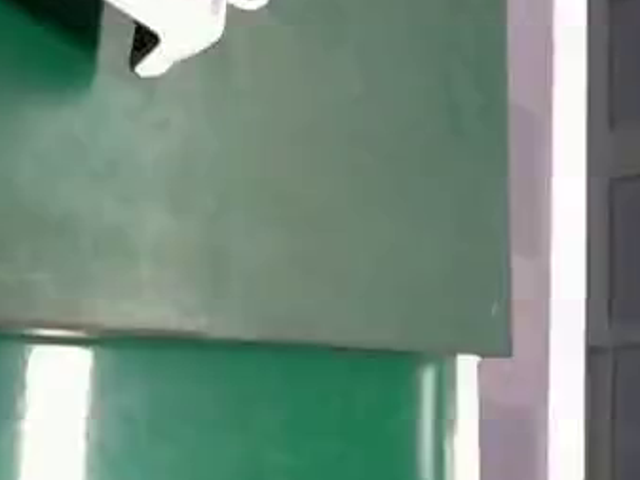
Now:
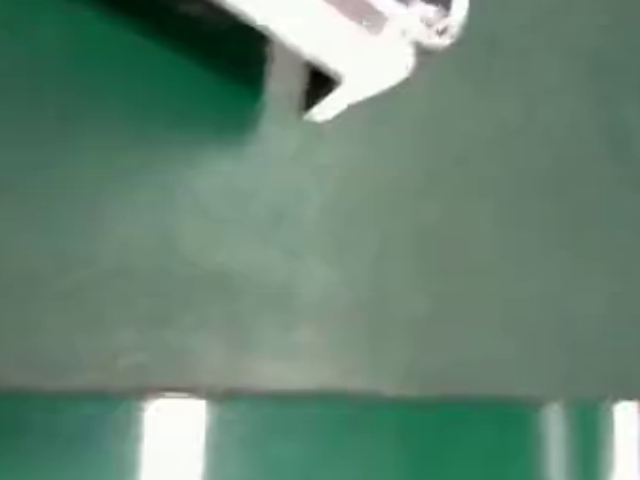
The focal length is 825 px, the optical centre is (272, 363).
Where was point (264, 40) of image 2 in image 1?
[99, 7]
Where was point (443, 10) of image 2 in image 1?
out of view
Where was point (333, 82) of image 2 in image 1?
[154, 40]
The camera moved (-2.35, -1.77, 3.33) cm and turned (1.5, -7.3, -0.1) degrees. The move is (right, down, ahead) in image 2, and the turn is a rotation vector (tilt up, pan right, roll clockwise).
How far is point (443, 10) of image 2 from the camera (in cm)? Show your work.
Match in image 1: out of view, so can't triangulate
Estimated depth ≈ 28.7 cm
